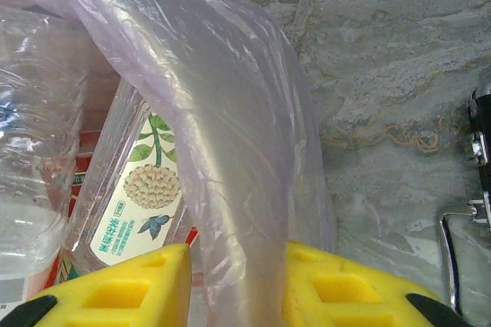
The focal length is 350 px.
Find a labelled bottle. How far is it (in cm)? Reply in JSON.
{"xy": [127, 215], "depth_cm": 15.8}
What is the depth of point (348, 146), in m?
0.357
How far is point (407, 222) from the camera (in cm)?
32.4
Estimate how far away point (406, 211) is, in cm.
32.6
